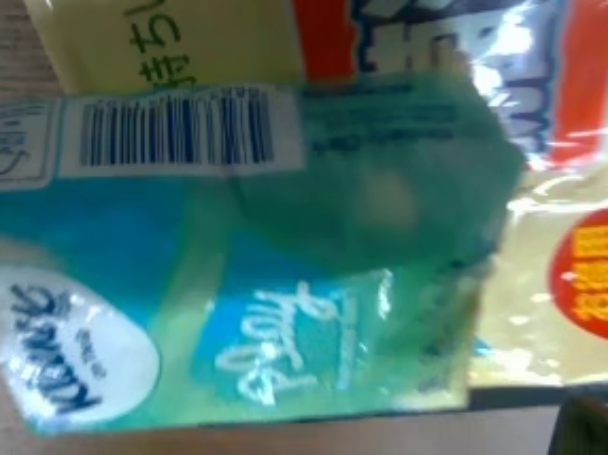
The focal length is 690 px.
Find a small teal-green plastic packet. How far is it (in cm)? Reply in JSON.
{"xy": [226, 239], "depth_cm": 8.4}
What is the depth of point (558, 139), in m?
0.107
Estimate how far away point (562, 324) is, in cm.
13.4
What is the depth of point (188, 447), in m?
0.227
